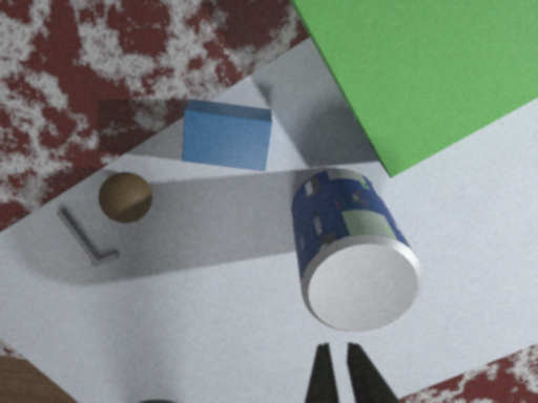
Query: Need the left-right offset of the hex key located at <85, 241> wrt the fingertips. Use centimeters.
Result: left: 17.6
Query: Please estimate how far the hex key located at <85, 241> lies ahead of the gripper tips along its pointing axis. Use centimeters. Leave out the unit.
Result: 20.8
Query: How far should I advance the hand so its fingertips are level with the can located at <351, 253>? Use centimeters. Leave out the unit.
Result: 10.5
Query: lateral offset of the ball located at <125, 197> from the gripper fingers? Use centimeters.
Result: left: 12.4
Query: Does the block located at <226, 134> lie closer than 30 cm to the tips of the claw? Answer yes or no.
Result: yes
